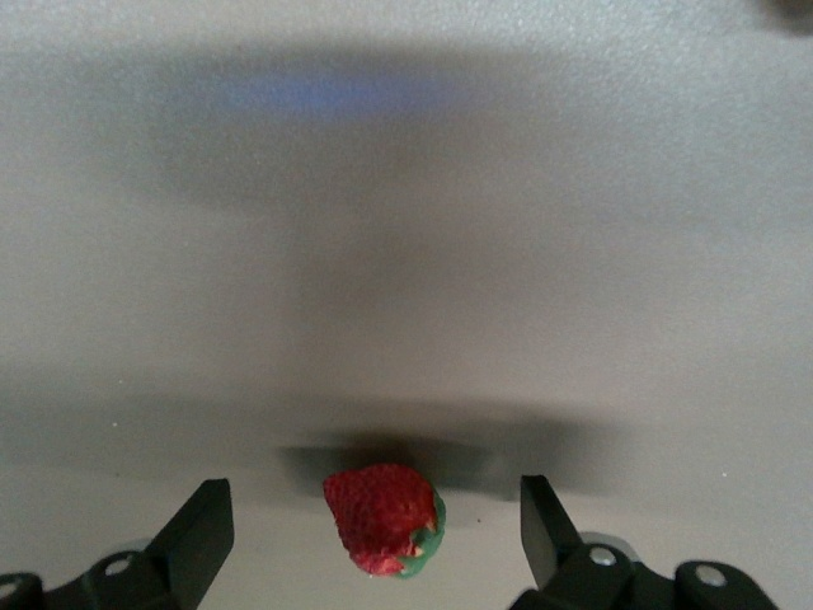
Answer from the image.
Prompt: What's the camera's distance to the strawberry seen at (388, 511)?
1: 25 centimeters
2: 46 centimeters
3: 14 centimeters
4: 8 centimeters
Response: 3

